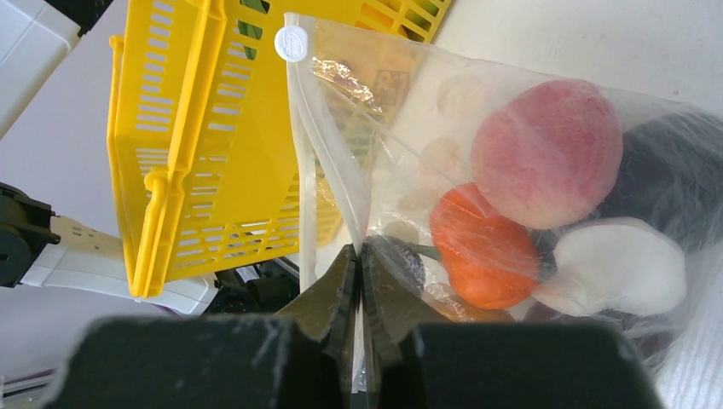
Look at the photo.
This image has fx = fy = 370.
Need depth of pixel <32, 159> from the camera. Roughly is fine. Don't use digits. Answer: six hundred sixty-four millimetres
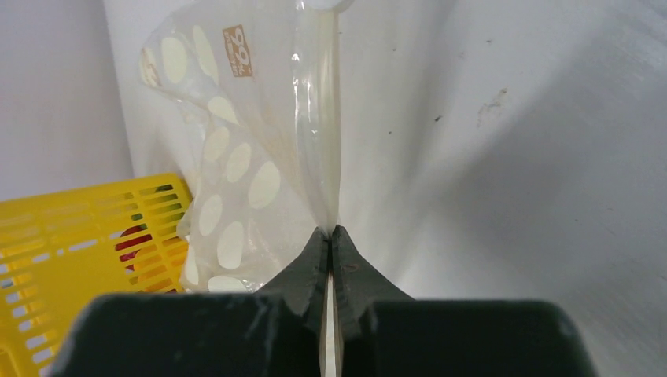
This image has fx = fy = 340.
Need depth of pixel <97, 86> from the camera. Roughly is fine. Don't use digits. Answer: six hundred four millimetres
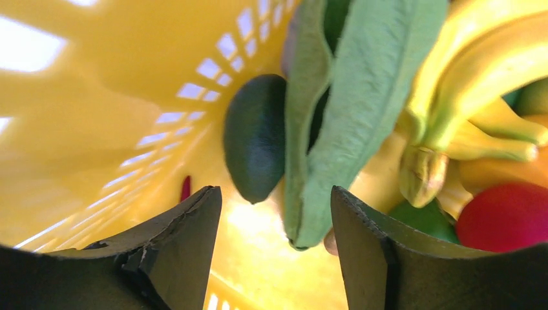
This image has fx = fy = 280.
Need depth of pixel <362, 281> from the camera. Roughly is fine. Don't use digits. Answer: ninety-four millimetres
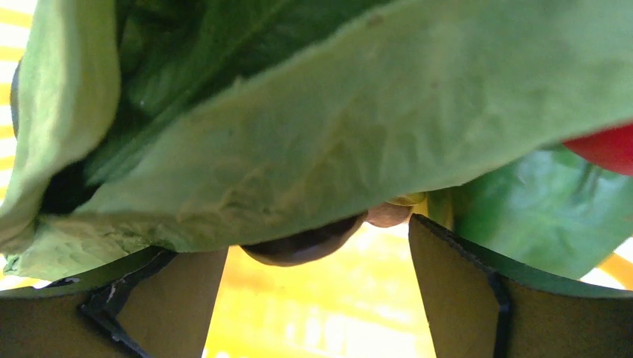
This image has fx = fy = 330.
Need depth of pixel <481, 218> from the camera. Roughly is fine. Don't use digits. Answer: one hundred nineteen millimetres
